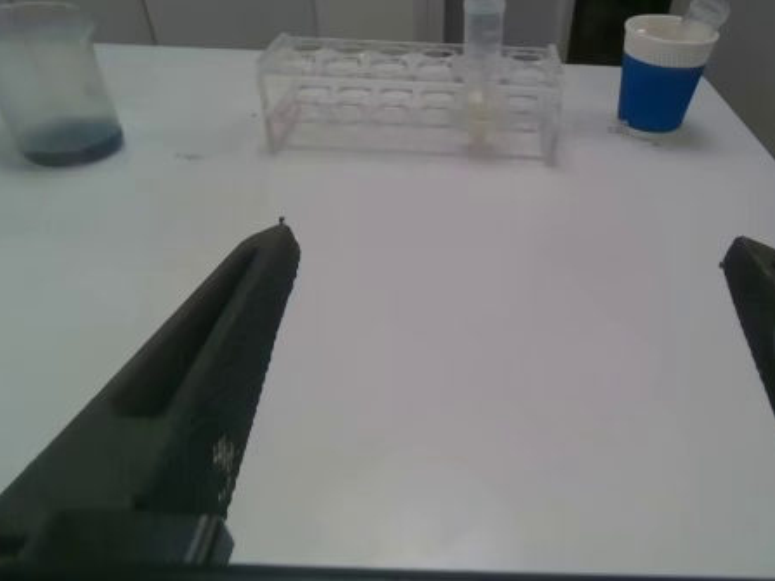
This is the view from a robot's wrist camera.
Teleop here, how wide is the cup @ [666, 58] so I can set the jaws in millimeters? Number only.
65
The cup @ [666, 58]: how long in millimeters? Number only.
107
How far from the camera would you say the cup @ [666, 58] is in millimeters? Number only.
458
